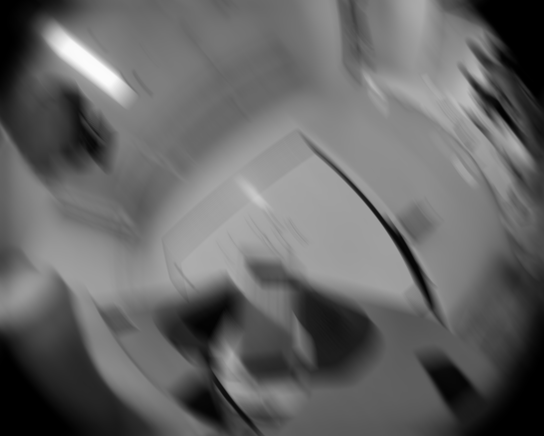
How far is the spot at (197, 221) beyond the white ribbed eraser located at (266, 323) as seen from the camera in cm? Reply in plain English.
Something like 120.2 cm.

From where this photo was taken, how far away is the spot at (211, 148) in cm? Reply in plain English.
Roughly 160.5 cm from the viewpoint.

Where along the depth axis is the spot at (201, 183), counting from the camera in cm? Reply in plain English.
Approximately 145.1 cm.

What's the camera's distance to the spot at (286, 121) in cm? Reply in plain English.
It's about 126.6 cm away.

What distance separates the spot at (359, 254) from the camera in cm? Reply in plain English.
That's 40.2 cm.

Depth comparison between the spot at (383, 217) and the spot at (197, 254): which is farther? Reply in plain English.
The spot at (197, 254) sits farther back.

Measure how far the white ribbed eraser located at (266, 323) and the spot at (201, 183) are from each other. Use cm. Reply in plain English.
Best guess: 168.7 cm.

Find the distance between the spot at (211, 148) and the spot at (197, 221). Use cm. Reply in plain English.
Around 107.2 cm.

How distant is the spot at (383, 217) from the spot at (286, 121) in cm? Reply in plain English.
Roughly 143.6 cm.

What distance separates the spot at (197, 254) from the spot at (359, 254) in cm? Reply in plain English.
Best guess: 82.7 cm.

